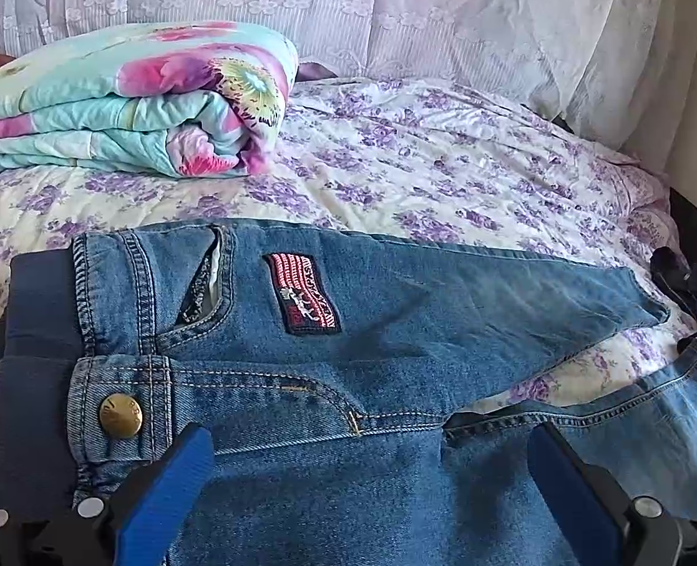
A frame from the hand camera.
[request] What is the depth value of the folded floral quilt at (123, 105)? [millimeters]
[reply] 289 millimeters.
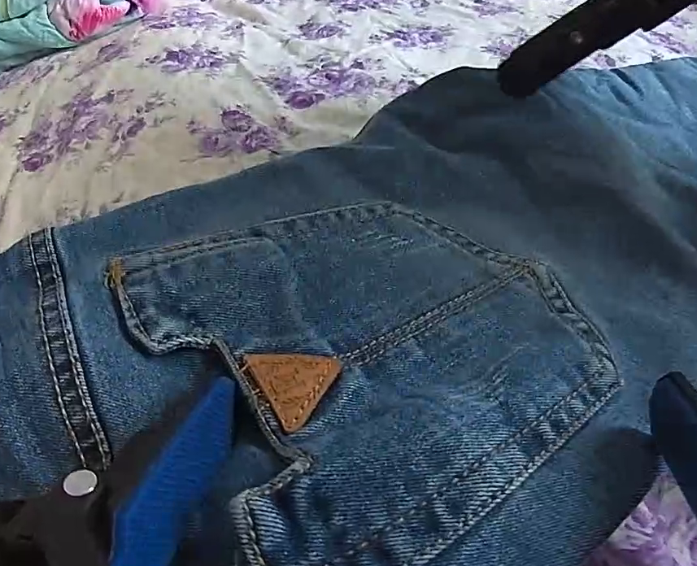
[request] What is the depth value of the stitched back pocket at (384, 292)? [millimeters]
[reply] 138 millimeters.
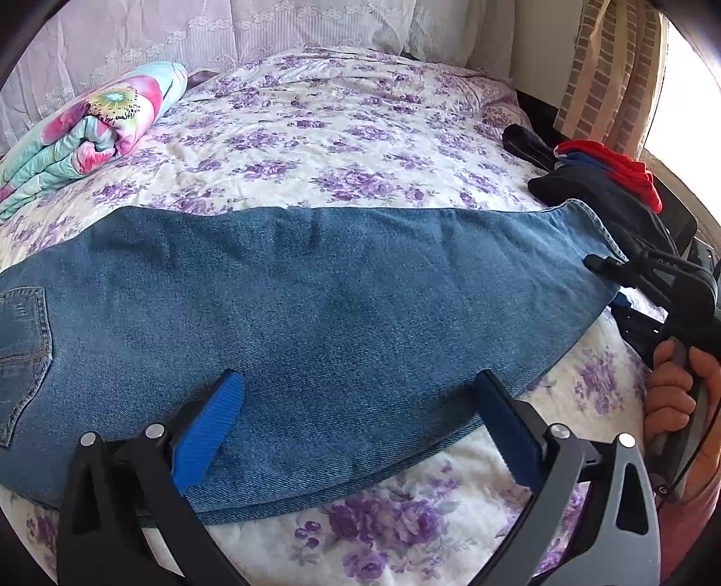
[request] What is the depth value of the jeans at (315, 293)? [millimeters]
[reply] 133 millimeters.
